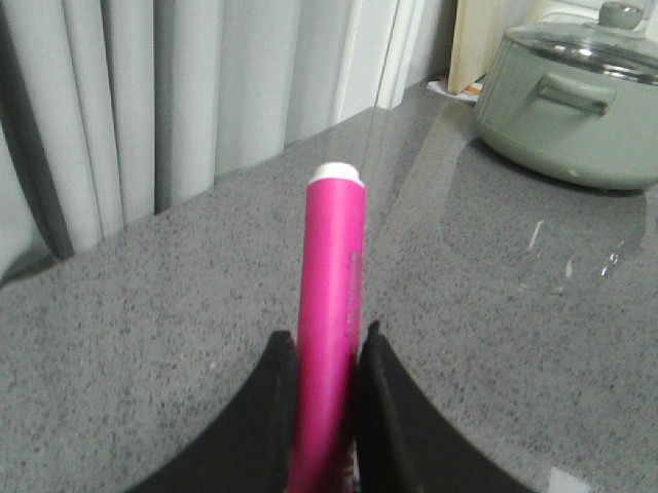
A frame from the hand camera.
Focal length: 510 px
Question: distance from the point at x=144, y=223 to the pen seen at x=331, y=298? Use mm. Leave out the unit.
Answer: 306

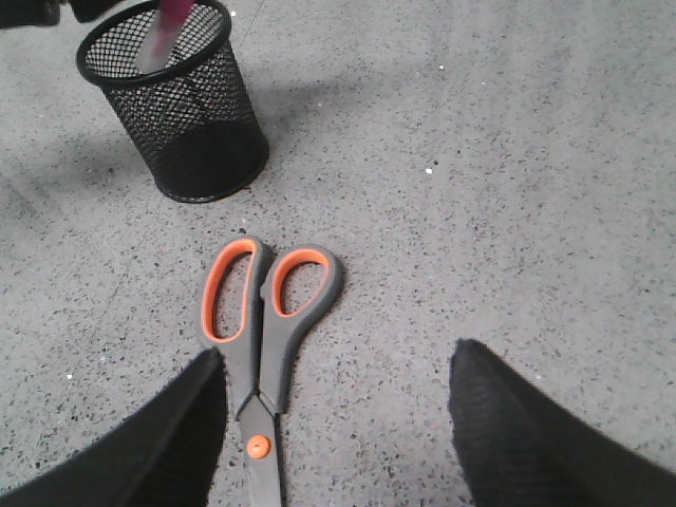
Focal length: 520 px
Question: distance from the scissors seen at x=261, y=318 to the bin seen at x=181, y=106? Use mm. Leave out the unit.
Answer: 128

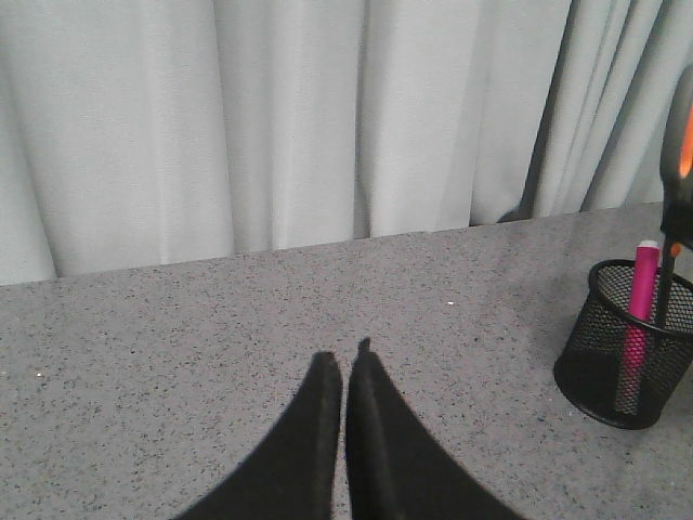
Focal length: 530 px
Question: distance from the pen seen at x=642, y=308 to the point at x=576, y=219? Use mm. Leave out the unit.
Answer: 326

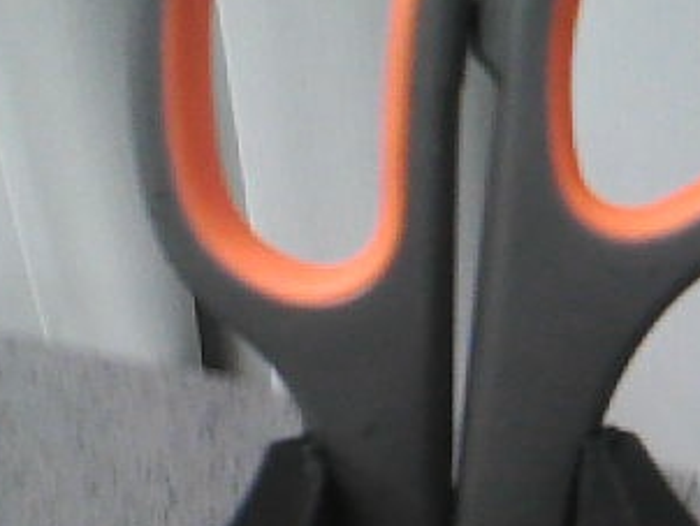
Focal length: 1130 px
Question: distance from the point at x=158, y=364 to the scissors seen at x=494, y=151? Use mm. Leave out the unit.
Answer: 413

